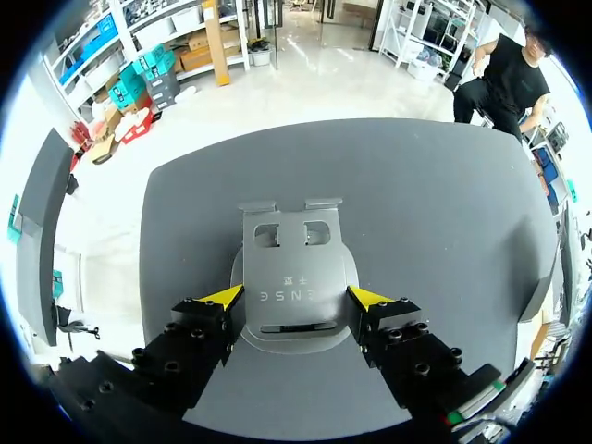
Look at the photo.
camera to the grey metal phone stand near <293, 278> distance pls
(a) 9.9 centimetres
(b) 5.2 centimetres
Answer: a
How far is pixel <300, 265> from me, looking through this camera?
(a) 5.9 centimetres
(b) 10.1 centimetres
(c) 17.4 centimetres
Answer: b
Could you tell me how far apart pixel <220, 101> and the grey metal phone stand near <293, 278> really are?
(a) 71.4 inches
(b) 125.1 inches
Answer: a
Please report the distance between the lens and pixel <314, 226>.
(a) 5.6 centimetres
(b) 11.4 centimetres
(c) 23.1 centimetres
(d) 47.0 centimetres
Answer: b
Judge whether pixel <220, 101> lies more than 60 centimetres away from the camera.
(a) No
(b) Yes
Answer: b
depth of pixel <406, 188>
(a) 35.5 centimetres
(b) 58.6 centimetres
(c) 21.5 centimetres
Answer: c
